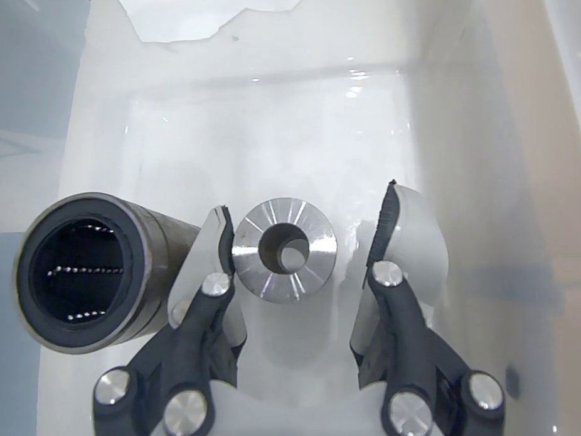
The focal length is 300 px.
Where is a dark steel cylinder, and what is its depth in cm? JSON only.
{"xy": [97, 264], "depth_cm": 11.4}
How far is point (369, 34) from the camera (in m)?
0.149
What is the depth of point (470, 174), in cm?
11.6
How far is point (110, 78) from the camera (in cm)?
17.2
